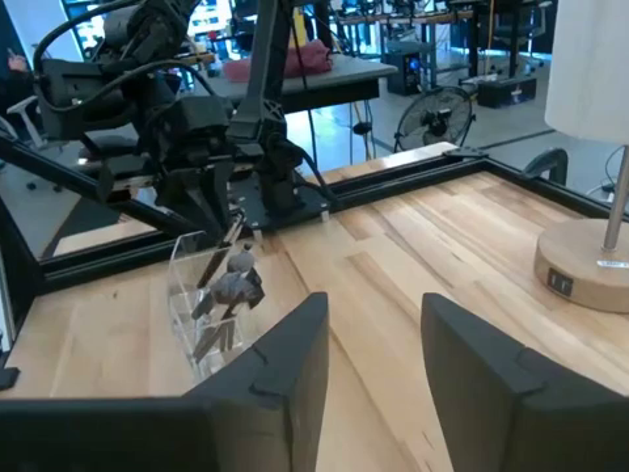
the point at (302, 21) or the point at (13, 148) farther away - The point at (302, 21)
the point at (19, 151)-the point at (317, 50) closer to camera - The point at (19, 151)
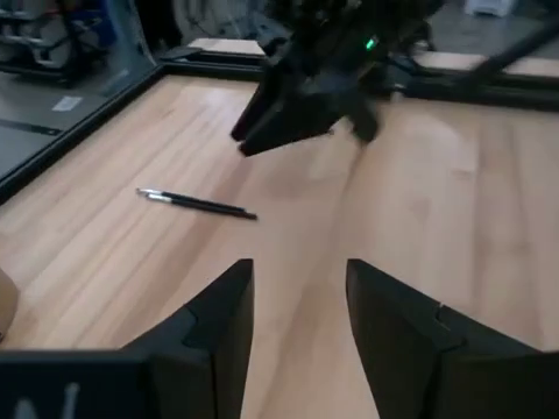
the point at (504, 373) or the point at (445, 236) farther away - The point at (445, 236)
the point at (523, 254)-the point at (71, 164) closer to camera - The point at (523, 254)
